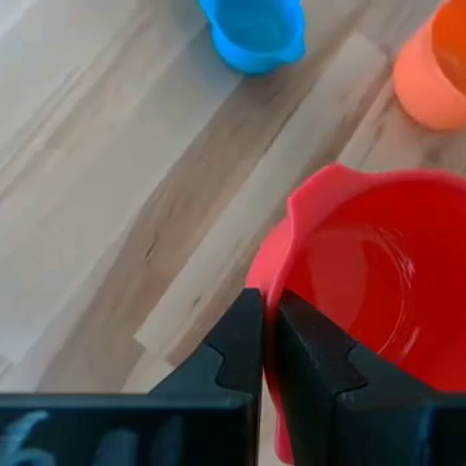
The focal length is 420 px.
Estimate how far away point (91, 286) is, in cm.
25.1
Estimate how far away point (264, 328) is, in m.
0.085
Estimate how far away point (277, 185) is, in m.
0.288
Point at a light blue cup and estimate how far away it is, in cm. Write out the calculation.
Pixel: (255, 30)
Edge pixels: (211, 37), (303, 37)
Size in the image = 303 - 211 = 92 px
Physical size ≈ 5.9 cm
Distance from the camera = focal length × physical size / size in the image = 420 × 5.9 / 92 = 26.9 cm
